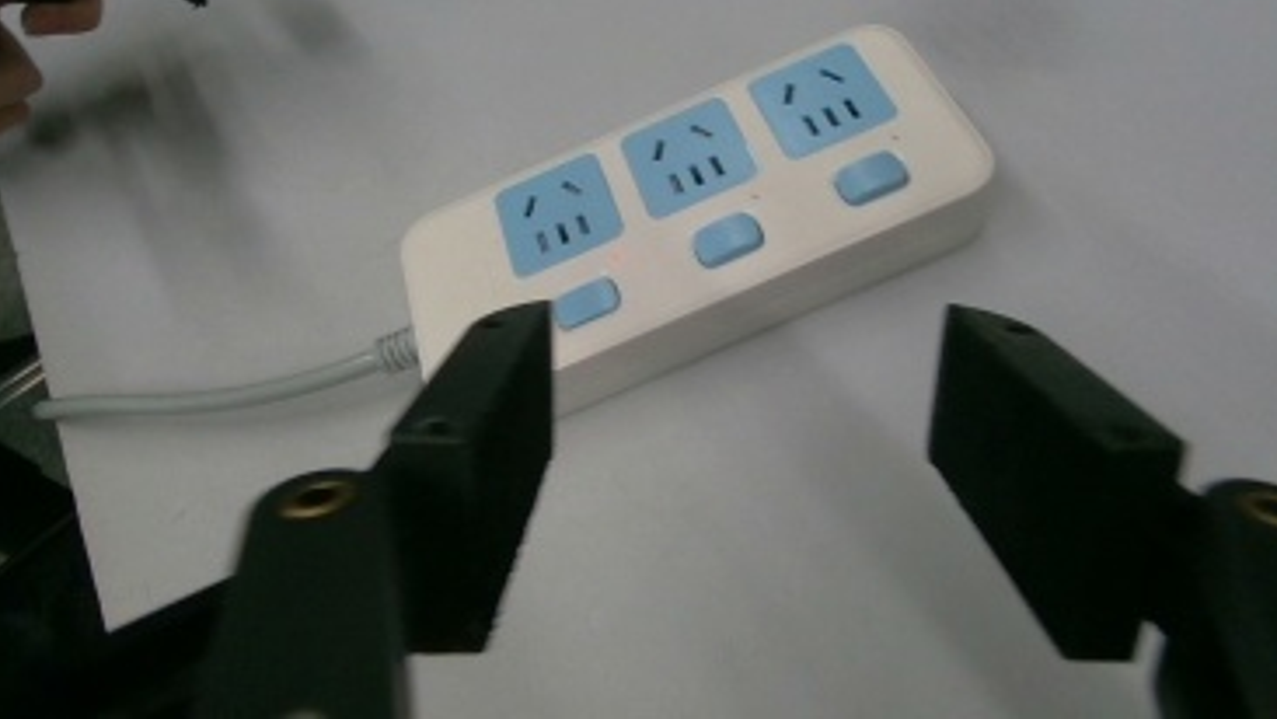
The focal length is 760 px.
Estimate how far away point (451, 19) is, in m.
0.329
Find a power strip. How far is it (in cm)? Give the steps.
Location: (734, 211)
Edge pixels: (420, 345), (962, 113)
Size in pixels = √((962 - 420)² + (345 - 113)²) = 590 px
Real size ≈ 16.5 cm
Distance from the camera = focal length · real size / size in pixels = 760 · 16.5 / 590 = 21.3 cm
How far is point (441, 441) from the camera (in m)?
0.071
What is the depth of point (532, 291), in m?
0.214
